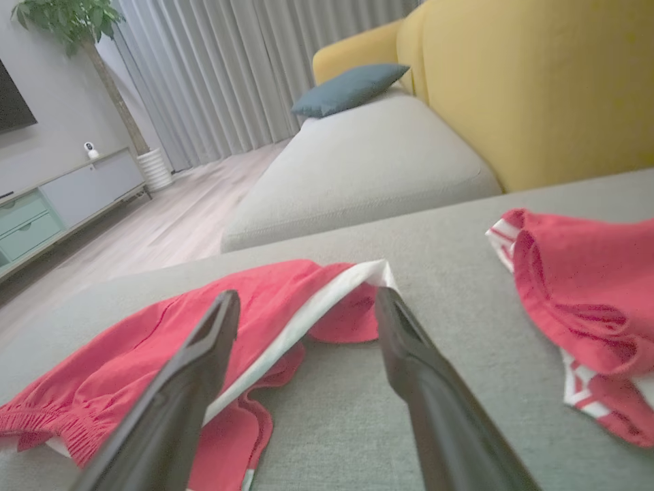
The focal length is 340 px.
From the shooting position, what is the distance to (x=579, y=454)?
153 millimetres

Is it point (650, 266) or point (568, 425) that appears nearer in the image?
point (568, 425)

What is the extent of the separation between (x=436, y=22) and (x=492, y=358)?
3.780ft

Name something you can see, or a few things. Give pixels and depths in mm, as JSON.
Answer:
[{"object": "garment", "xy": [125, 354], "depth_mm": 269}, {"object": "TV cabinet", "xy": [2, 226], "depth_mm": 1785}]

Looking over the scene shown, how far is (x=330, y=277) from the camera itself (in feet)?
0.786

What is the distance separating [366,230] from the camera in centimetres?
42.3

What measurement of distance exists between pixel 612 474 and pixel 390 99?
1514 millimetres

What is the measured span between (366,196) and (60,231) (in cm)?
238.3

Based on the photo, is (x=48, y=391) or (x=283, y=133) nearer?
(x=48, y=391)

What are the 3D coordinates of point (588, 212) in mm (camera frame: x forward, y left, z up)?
(325, -241, 30)

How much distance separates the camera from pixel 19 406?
0.747 ft

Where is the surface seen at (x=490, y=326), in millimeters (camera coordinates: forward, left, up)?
(227, -109, -55)

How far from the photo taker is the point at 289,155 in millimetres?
1051

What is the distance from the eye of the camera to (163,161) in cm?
336.5

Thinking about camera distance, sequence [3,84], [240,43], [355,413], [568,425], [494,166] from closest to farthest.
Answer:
[568,425], [355,413], [494,166], [3,84], [240,43]

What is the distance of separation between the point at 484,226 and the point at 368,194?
29.9 cm

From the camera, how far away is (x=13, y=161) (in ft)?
7.387

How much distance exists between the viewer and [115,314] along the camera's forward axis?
0.413 metres
